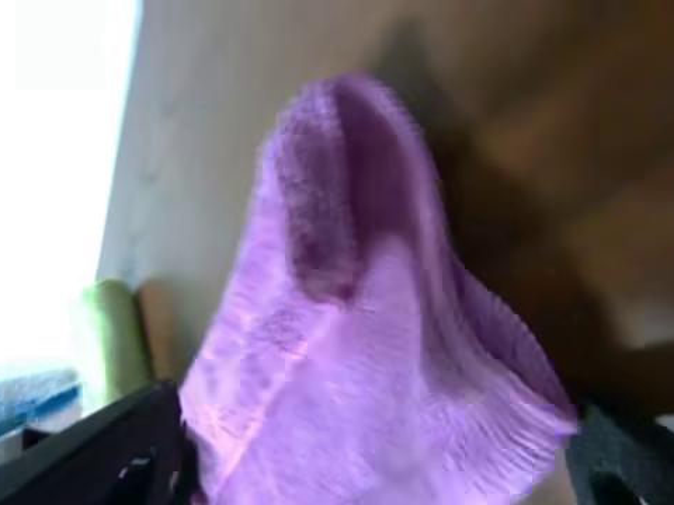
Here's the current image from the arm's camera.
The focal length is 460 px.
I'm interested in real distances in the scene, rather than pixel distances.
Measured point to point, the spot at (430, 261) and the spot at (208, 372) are 14 centimetres apart.
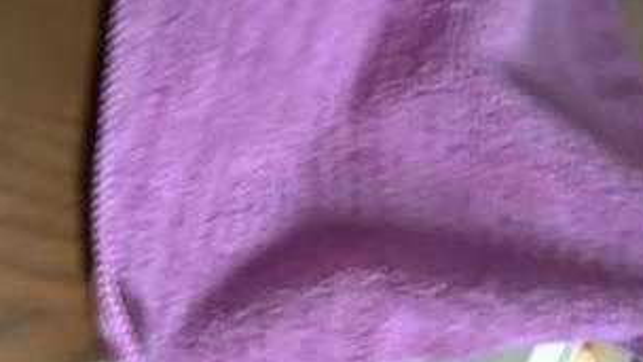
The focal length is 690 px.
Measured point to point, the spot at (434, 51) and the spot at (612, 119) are 9 centimetres apart.
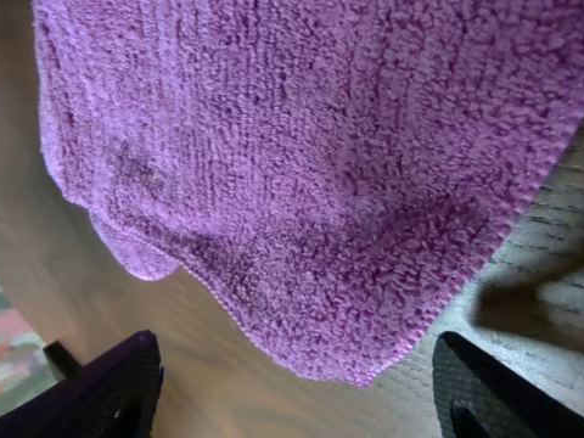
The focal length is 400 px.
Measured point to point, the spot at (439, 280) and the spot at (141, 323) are 24 centimetres apart.
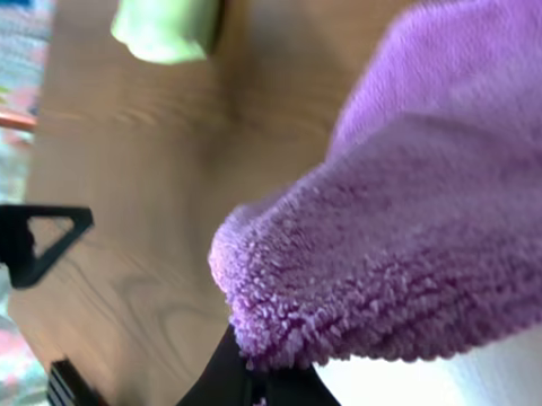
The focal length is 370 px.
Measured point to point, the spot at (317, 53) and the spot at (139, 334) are 37 centimetres apart.
